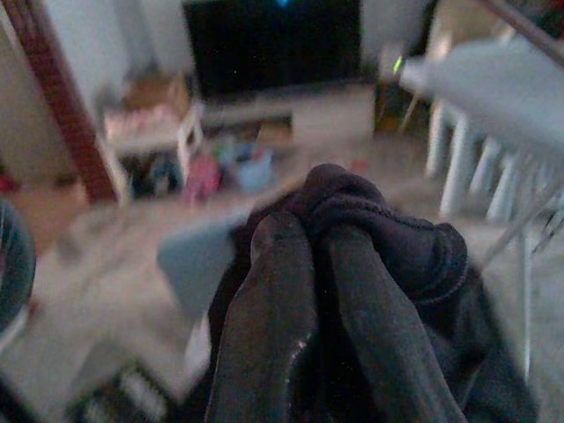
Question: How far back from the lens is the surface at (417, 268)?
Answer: About 9.3 cm from the camera.

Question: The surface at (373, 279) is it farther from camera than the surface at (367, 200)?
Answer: No

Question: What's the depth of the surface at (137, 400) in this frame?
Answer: Its depth is about 78.2 cm.

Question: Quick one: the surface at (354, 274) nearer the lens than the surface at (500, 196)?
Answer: Yes

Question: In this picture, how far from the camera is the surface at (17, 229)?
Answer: Depth: 42.3 cm.

